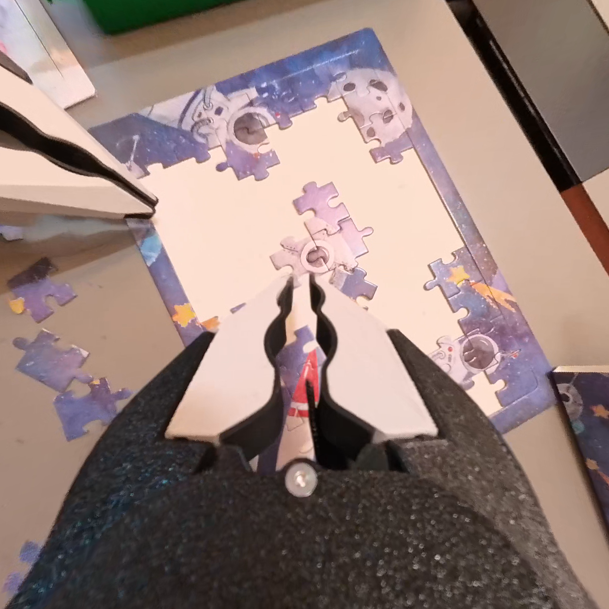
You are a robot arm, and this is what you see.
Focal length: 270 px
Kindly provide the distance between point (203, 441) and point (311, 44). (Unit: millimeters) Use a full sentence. Point (203, 441) and point (311, 44) sit about 264mm from each other.
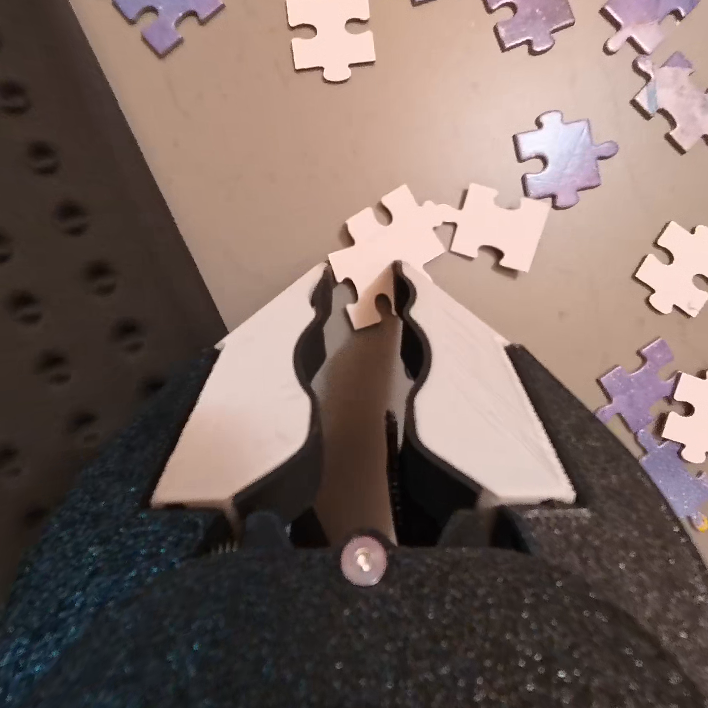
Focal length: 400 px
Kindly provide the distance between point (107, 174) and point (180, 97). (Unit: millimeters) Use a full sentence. Point (107, 174) and point (180, 97) sit about 42mm from each other.
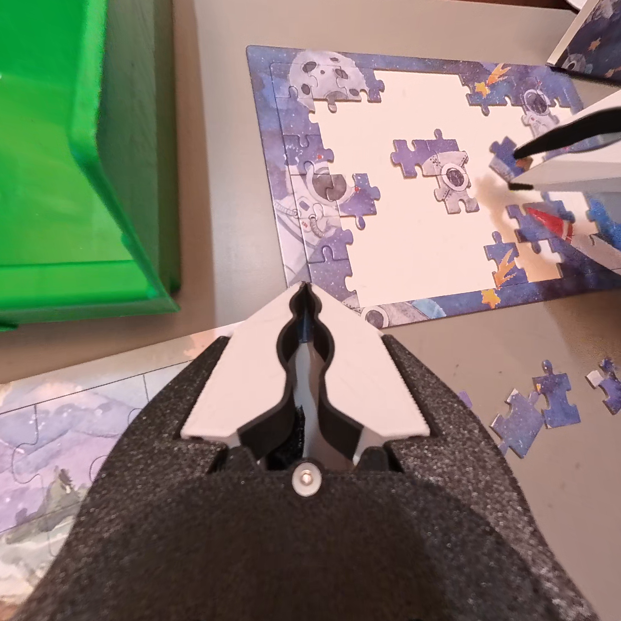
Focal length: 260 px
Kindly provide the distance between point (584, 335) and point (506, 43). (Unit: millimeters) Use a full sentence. Point (584, 335) and point (506, 43) sit about 277mm from each other.
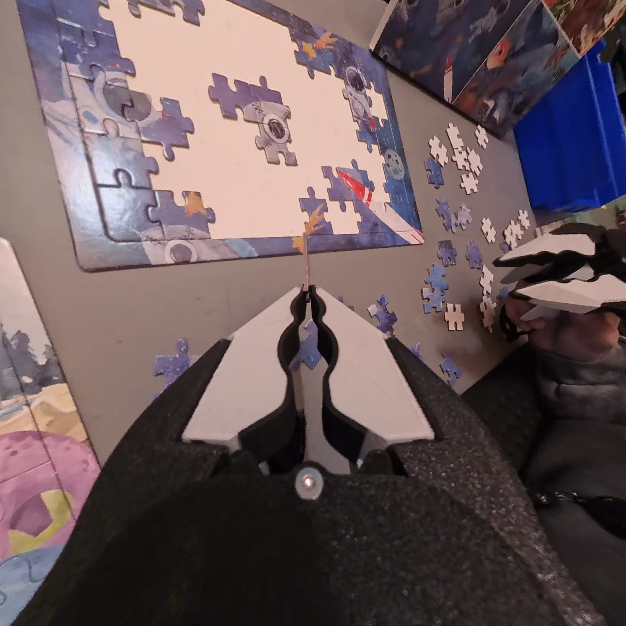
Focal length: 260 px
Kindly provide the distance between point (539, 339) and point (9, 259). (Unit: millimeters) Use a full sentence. Point (539, 339) and point (9, 259) sit about 469mm from each other.
